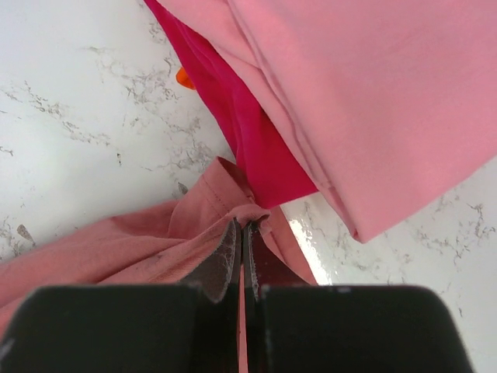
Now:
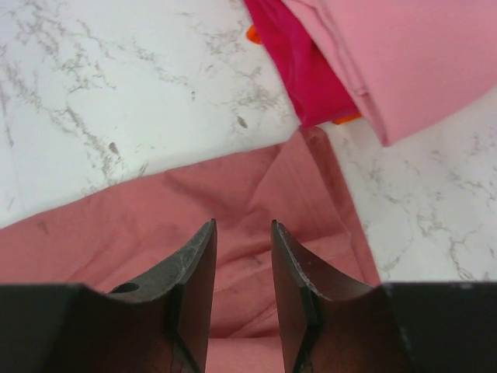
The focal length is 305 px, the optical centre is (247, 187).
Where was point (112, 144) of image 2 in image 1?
[22, 227]
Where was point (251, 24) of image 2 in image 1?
[181, 65]
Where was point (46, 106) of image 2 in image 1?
out of view
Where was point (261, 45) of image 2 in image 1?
[196, 91]
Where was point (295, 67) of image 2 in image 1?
[243, 140]
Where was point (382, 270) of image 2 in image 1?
hidden
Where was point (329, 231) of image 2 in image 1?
hidden
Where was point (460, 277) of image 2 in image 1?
hidden
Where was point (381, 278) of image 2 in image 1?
hidden
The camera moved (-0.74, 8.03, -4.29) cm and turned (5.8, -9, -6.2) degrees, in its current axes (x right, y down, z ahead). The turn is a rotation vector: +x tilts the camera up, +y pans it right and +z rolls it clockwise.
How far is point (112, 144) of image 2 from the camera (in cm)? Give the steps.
Match in image 1: (22, 227)
Lens distortion: small
Corrected for the turn = (22, 227) rotated by (-5.8, 9, 6.2) degrees = (82, 233)
Disparity in y = 233 − 144 = 89 px
Pixels from centre = 233 − 187 = 46 px
Depth = (focal length × move down − pixels from centre × move ahead) ÷ disparity = (305 × 8.03 − 46 × (-4.29)) ÷ 89 = (2449.15 − (-197.34)) ÷ 89 = 2646.49 ÷ 89 = 29.7 cm
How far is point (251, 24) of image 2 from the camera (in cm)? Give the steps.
Match in image 1: (181, 65)
Lens distortion: small
Corrected for the turn = (181, 65) rotated by (-5.8, 9, 6.2) degrees = (242, 98)
Disparity in y = 98 − 24 = 74 px
Pixels from centre = 98 − 187 = -89 px
Depth = (focal length × move down − pixels from centre × move ahead) ÷ disparity = (305 × 8.03 − (-89) × (-4.29)) ÷ 74 = (2449.15 − 381.81) ÷ 74 = 2067.34 ÷ 74 = 27.9 cm
